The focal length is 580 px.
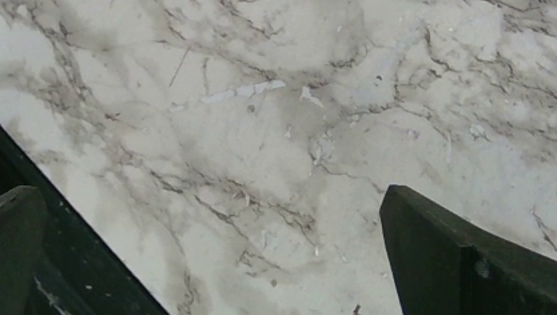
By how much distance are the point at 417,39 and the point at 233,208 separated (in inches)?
6.10

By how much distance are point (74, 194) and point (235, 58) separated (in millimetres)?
169

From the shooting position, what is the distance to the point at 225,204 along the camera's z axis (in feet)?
1.249

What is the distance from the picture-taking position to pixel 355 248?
34.4 cm

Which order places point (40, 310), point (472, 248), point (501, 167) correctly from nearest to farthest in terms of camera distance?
1. point (472, 248)
2. point (501, 167)
3. point (40, 310)

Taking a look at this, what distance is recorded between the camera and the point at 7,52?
0.473m

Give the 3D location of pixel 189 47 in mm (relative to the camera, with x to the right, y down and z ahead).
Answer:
(-63, -77, 396)

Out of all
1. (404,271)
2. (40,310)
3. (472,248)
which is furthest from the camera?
(40,310)

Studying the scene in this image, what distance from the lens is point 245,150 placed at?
1.234 ft

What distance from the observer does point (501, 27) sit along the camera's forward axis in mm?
314

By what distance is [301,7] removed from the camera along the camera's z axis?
1.190ft

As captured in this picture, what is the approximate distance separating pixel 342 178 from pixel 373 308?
0.250ft

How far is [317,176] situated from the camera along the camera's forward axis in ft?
1.165

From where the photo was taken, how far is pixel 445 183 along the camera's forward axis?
1.063 ft

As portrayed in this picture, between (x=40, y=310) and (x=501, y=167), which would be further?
(x=40, y=310)

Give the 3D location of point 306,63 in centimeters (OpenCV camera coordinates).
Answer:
(1.7, -5.9, 36.0)

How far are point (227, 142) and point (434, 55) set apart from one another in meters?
0.140

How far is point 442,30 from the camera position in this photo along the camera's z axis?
327 mm

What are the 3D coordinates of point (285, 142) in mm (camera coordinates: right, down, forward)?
(4, -10, 364)

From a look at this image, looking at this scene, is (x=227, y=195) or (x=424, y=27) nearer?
(x=424, y=27)

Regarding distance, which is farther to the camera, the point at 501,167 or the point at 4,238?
the point at 501,167

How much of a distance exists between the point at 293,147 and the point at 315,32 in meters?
0.072

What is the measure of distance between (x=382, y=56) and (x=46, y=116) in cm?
27.2
